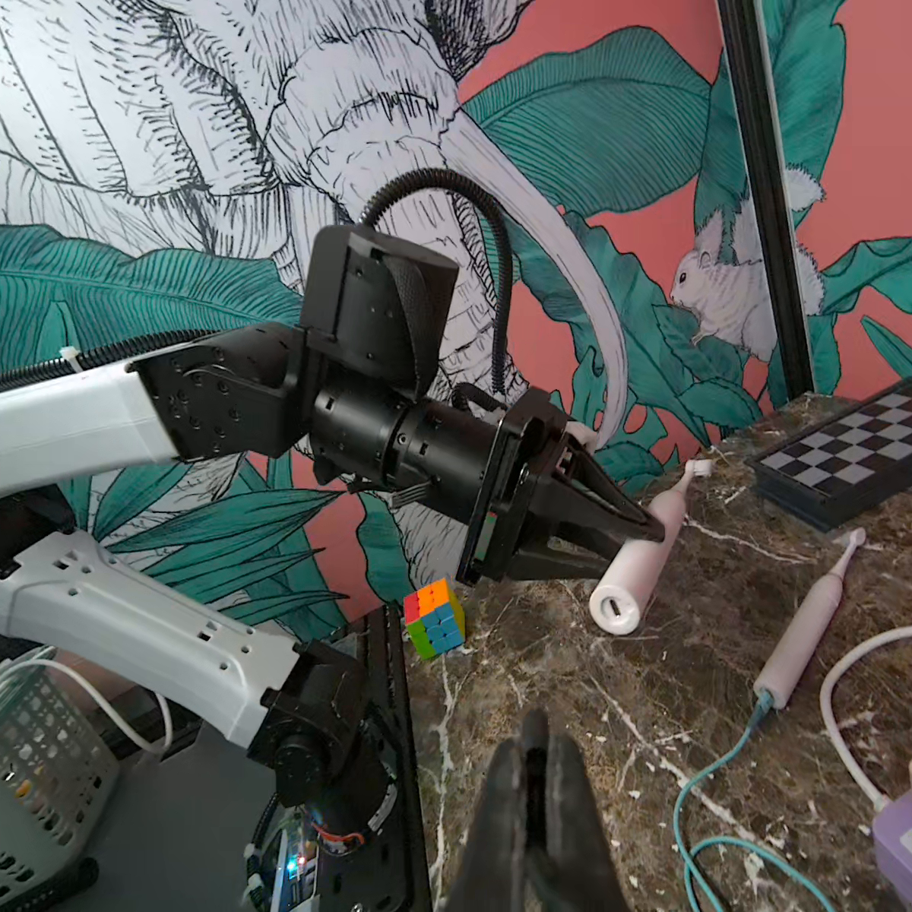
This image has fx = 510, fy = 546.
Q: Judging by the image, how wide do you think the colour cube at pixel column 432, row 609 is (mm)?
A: 65 millimeters
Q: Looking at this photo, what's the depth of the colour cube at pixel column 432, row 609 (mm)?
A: 581 millimeters
